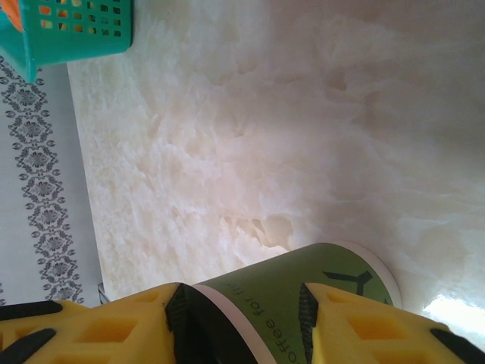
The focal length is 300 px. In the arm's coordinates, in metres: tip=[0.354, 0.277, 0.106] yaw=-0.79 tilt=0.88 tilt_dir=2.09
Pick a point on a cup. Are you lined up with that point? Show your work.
Cup: pixel (284, 284)
Spot straight below the gripper: (384, 222)
Offset right in the picture ≈ -0.006 m
Offset up in the picture ≈ -0.011 m
Picture right, in the arm's axes = (cos(yaw), sin(yaw)) = (cos(-0.79), sin(-0.79)) = (0.704, -0.710)
Picture up, in the arm's axes = (-sin(yaw), cos(yaw)) = (0.710, 0.704)
Move = offset right × picture right + offset up × picture up = -0.006 × (0.704, -0.710) + (-0.011) × (0.710, 0.704) = (-0.012, -0.003) m
New position = tip + move = (0.354, 0.277) + (-0.012, -0.003) = (0.342, 0.274) m
Distance to move = √((-0.012)² + (-0.003)²) = 0.012 m
Lined up (within 0.02 m)? 0.012 < 0.02, so yes
